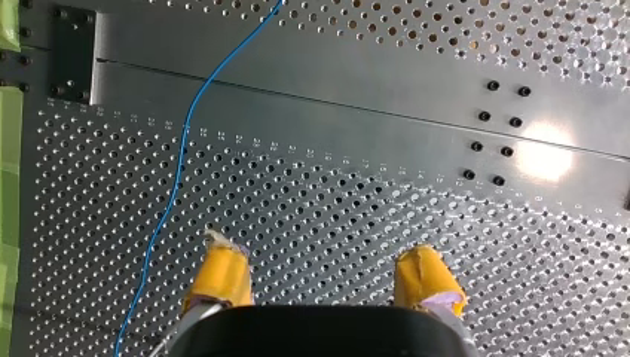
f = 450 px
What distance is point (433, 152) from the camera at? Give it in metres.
0.463

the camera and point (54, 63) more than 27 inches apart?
no

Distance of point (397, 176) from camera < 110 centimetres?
yes

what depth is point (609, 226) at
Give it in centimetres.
45.6

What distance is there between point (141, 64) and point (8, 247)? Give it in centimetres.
28.9

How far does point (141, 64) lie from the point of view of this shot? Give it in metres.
0.483

